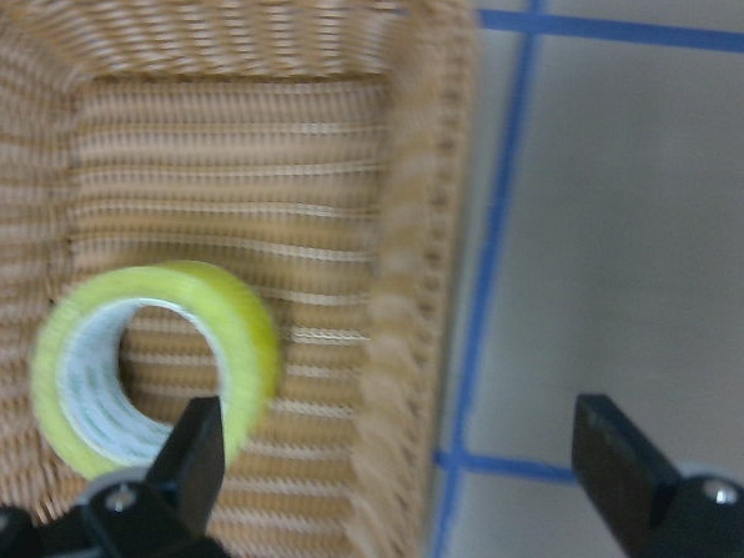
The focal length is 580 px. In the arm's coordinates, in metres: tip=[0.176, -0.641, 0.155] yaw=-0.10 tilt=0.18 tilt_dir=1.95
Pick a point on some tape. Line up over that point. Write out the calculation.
Tape: pixel (90, 423)
Spot straight below the gripper: (404, 348)
Error right in the image ≈ -0.150 m
Error up in the image ≈ -0.039 m
Image right, in the arm's axes = (cos(yaw), sin(yaw)) = (cos(-0.10), sin(-0.10)) = (0.995, -0.100)
Image up, in the arm's axes = (-sin(yaw), cos(yaw)) = (0.100, 0.995)
Move = error right × image right + error up × image up = -0.150 × (0.995, -0.100) + (-0.039) × (0.100, 0.995) = (-0.153, -0.024) m
Goal = tip + move = (0.176, -0.641) + (-0.153, -0.024) = (0.023, -0.665) m
Distance to move = √((-0.153)² + (-0.024)²) = 0.155 m
Lined up before the move (within 0.02 m)? 0.155 ≥ 0.02, so no
